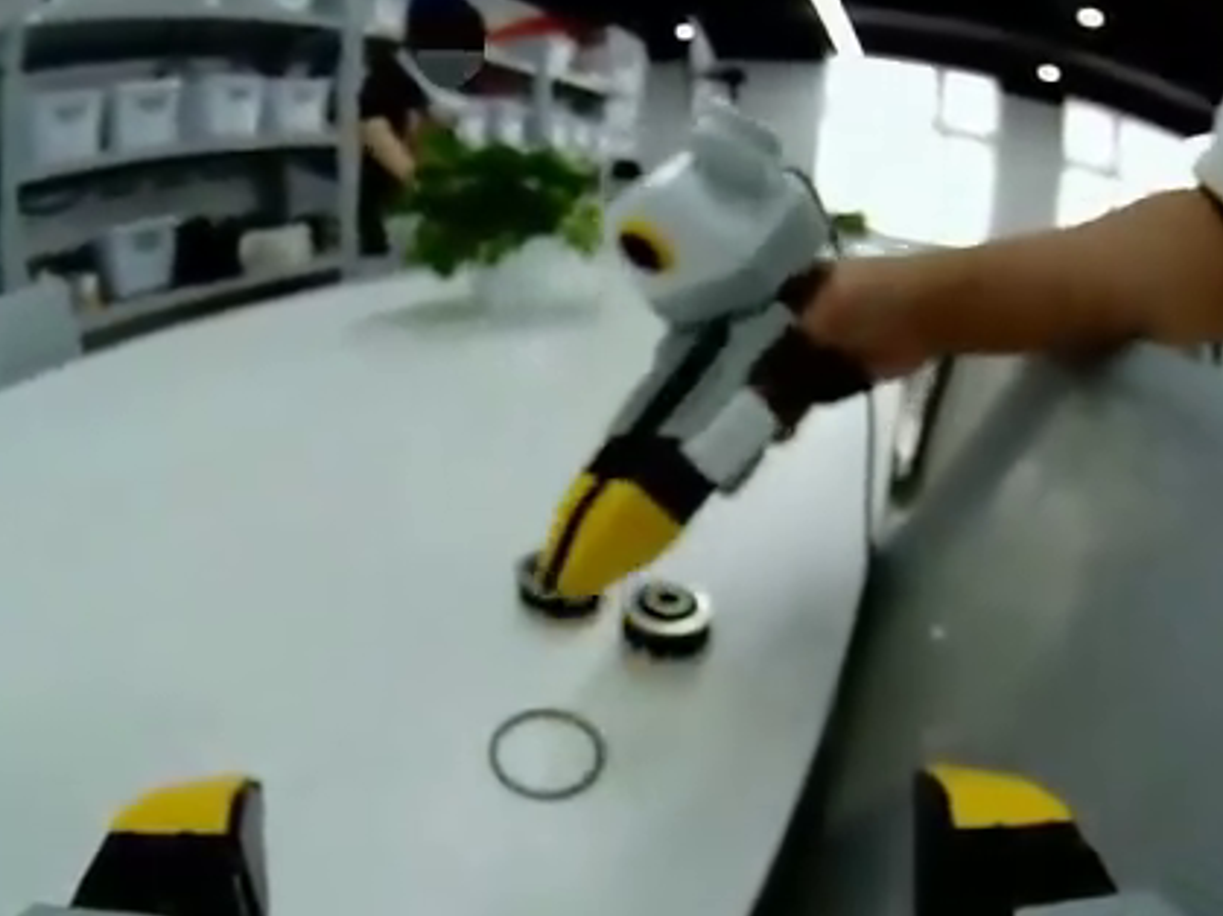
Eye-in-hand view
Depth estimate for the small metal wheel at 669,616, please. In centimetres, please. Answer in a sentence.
The camera is separated from the small metal wheel at 669,616 by 27.6cm.
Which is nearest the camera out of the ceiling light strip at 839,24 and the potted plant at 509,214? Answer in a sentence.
Between the ceiling light strip at 839,24 and the potted plant at 509,214, the one that comes first in depth is the potted plant.
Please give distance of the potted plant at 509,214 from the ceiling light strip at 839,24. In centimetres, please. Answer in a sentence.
The estimated distance from the ceiling light strip at 839,24 to the potted plant at 509,214 is 433.4cm.
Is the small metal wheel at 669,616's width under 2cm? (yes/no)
No.
